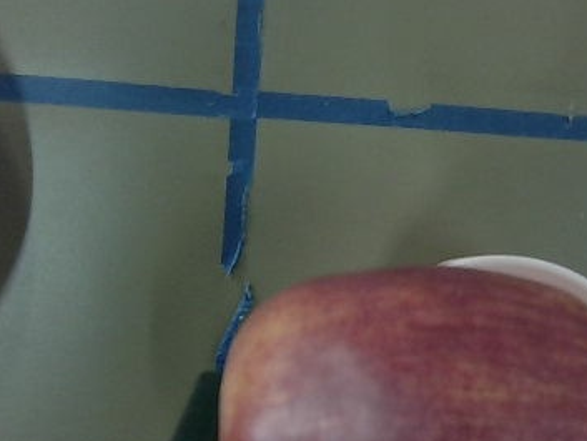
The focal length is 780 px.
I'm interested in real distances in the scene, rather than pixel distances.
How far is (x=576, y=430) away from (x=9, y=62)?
242 mm

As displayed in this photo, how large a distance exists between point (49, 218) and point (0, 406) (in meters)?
0.075

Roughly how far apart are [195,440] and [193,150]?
0.179 metres

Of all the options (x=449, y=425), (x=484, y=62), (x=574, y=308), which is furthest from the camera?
(x=484, y=62)

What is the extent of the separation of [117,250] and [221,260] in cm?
3.9

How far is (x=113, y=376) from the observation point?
30.3 cm

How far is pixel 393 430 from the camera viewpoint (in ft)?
0.361

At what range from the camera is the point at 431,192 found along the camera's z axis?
0.296 metres

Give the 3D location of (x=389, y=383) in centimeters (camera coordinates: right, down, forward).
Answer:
(1.4, 2.4, 11.3)

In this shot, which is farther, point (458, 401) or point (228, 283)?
point (228, 283)

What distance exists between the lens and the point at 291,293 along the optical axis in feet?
0.449

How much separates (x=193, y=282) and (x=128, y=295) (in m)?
0.025

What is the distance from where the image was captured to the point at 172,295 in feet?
0.981

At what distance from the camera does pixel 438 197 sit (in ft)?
0.972

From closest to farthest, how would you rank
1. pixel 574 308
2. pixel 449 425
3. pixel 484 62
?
pixel 449 425
pixel 574 308
pixel 484 62

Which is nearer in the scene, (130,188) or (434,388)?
(434,388)

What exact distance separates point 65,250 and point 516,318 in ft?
0.692

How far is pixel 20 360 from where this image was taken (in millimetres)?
301

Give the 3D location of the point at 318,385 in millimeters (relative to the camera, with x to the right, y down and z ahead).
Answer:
(4, 25, 116)

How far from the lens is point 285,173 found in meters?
0.294

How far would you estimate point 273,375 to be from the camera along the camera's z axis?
0.122 meters

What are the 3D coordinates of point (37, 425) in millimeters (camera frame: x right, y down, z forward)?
(-97, 78, 305)
